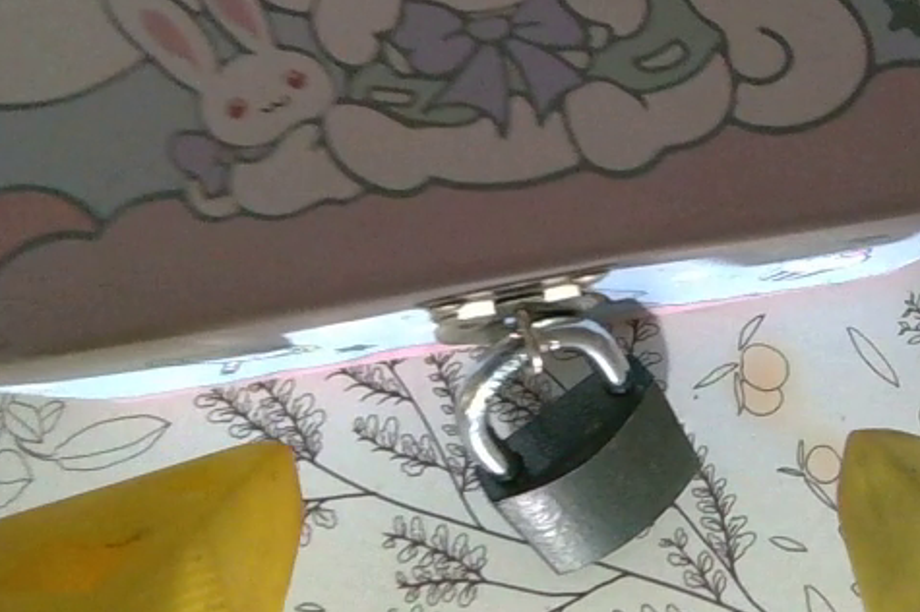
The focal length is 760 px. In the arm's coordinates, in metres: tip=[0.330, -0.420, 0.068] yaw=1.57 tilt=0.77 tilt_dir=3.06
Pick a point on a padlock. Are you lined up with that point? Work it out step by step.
Padlock: pixel (585, 465)
Going straight down, the gripper lands at: (557, 469)
Gap right in the image ≈ 0.004 m
Gap up in the image ≈ 0.001 m
Image right, in the arm's axes = (cos(yaw), sin(yaw)) = (cos(1.57), sin(1.57)) = (0.001, 1.000)
Image up, in the arm's axes = (-sin(yaw), cos(yaw)) = (-1.000, 0.001)
Move = gap right · image right + gap up · image up = 0.004 · (0.001, 1.000) + 0.001 · (-1.000, 0.001) = (-0.001, 0.004) m
Target = tip + move = (0.330, -0.420) + (-0.001, 0.004) = (0.329, -0.416) m
Length of the move = √((-0.001)² + 0.004²) = 0.004 m
Lined up (within 0.02 m)? 0.004 < 0.02, so yes
